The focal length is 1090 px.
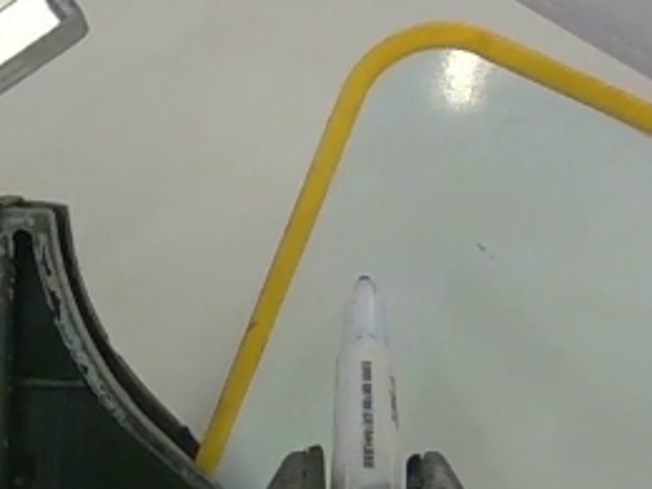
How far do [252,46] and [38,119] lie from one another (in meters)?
0.125

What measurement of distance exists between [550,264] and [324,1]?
429mm

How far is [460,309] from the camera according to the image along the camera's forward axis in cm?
25.0

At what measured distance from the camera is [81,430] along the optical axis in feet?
0.779

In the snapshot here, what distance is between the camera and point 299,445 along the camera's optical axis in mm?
270

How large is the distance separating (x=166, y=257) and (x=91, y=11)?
0.591 ft

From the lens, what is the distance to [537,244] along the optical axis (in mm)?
242

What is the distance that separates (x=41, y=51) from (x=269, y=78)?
0.359 meters

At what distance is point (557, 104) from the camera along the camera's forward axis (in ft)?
0.776

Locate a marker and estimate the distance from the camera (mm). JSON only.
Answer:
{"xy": [364, 369], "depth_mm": 174}

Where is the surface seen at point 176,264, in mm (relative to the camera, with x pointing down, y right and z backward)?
(10, -68, -507)

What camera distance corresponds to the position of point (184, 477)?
24.4cm

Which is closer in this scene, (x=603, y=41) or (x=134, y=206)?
(x=134, y=206)

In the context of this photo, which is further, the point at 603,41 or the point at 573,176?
the point at 603,41

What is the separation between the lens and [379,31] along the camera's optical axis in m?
0.632

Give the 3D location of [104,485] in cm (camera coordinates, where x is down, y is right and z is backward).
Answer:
(5.4, -4.9, -23.9)

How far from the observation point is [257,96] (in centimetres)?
58.5
